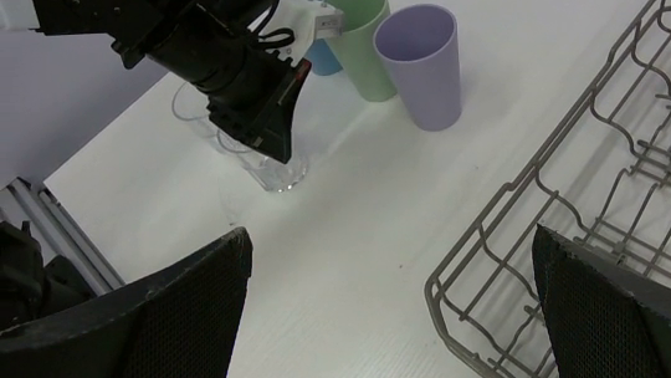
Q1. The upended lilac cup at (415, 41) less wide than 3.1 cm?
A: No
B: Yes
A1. A

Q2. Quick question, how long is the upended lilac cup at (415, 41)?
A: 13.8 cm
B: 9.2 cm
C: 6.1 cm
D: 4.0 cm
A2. A

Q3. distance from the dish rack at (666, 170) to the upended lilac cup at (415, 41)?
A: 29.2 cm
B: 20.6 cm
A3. A

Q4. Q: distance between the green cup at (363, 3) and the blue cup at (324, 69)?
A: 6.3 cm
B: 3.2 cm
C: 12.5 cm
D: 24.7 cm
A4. C

